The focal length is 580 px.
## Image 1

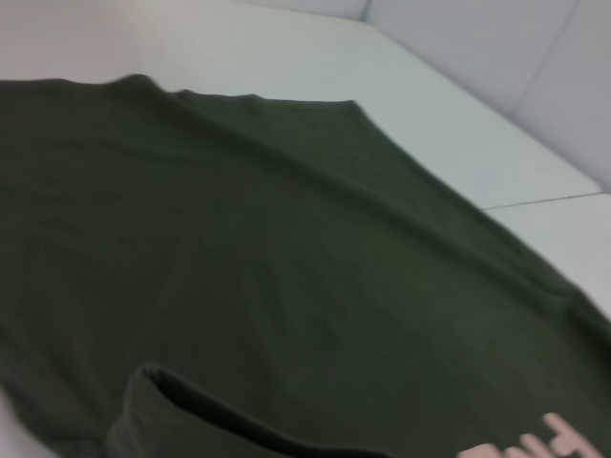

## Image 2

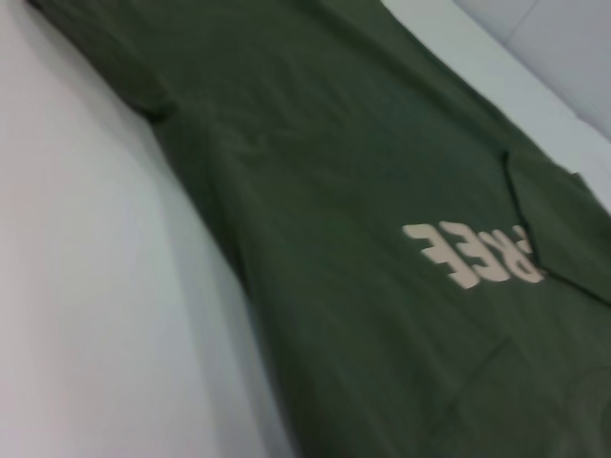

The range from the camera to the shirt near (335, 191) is 36.1 centimetres.
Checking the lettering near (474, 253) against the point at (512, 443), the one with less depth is the point at (512, 443).
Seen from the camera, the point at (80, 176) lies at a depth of 26.3 centimetres.
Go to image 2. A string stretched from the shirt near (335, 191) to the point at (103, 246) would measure 16.2 centimetres.
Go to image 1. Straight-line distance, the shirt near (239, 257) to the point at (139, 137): 17.1 centimetres.
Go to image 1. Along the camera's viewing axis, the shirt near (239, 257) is 43.8 centimetres out.
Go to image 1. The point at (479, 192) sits 68.8 centimetres from the camera.
